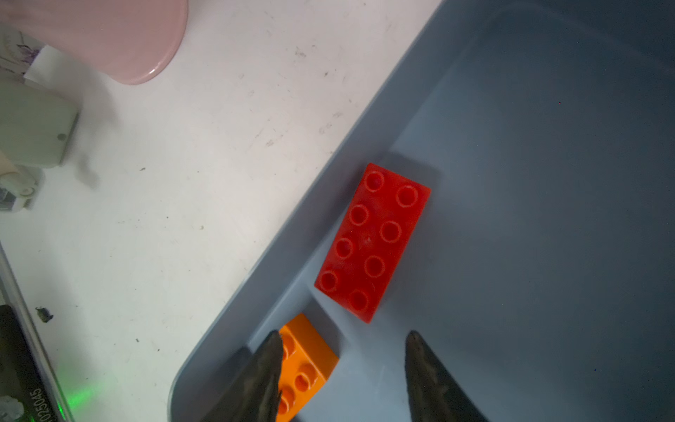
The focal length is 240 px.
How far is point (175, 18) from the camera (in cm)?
16.8
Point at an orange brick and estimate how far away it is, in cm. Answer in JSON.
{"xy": [310, 361], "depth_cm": 11.5}
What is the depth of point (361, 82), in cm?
13.7
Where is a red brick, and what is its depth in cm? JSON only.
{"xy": [373, 241], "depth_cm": 11.2}
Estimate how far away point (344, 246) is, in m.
0.115
